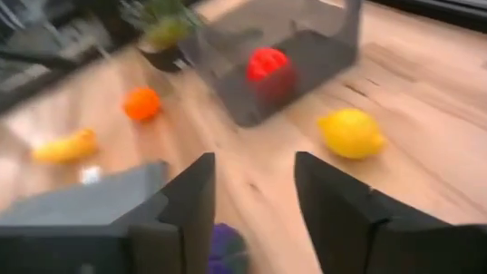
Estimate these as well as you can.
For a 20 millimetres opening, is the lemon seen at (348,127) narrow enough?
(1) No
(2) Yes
1
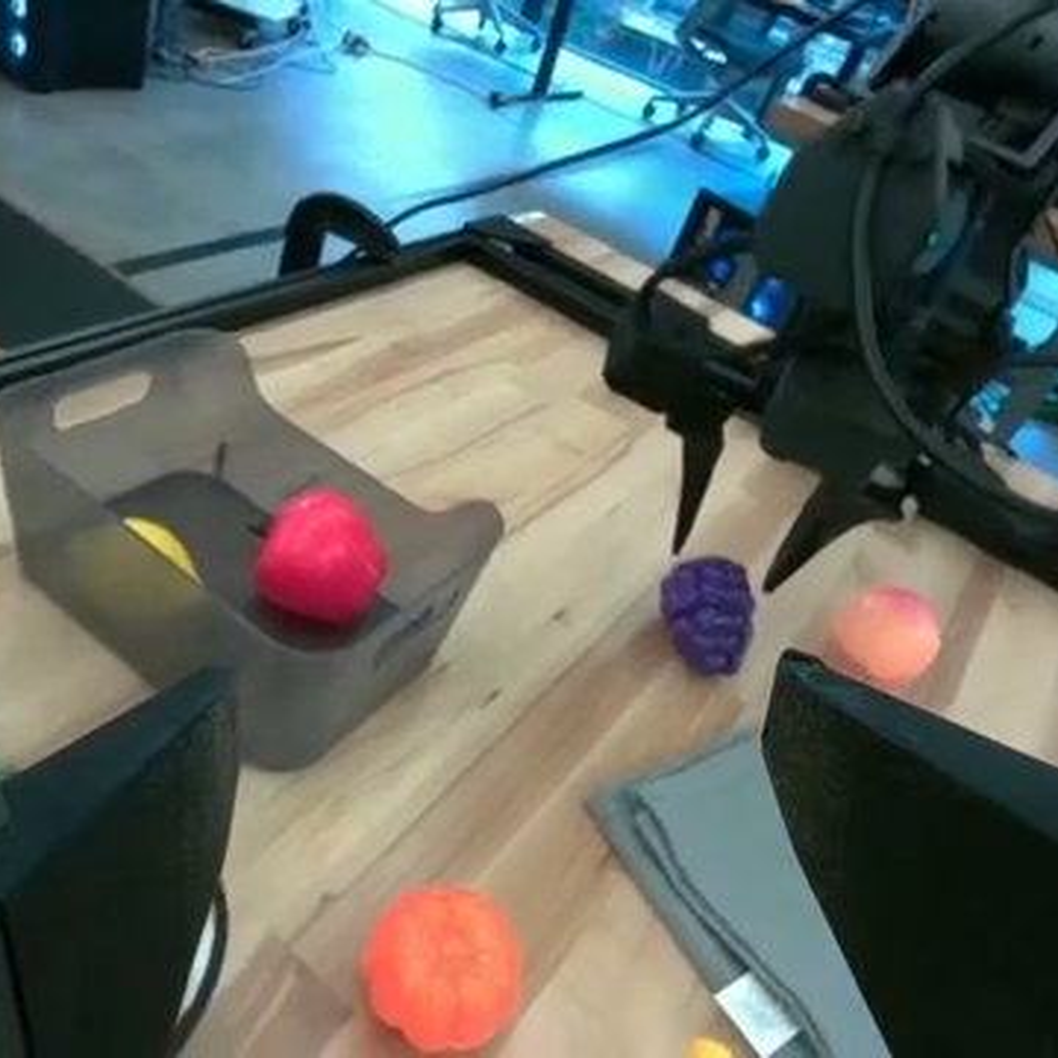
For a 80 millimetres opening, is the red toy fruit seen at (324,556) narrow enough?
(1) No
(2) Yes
2
